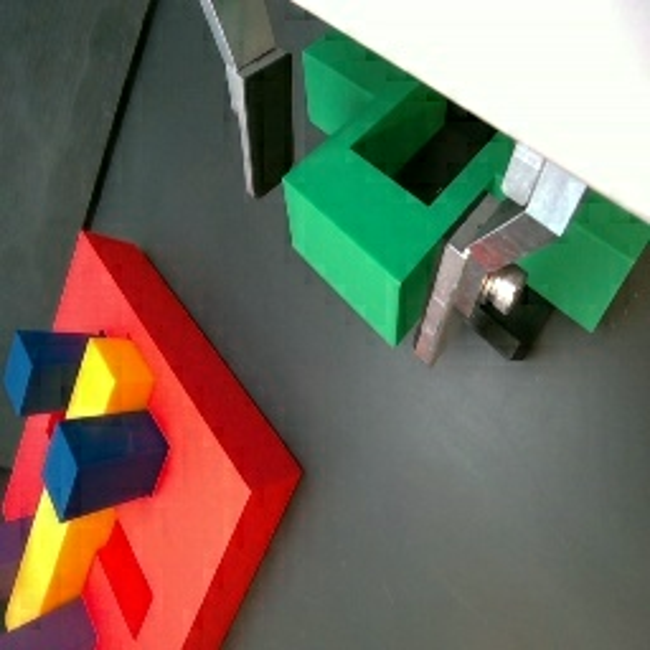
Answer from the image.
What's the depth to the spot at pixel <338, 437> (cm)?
24.8 cm

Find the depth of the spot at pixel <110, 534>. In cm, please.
30.7 cm

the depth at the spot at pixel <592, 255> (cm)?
13.6 cm

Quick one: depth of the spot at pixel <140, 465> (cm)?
24.2 cm

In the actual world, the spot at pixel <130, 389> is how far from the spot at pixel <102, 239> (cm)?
13.3 cm

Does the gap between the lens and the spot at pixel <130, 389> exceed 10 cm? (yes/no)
Yes

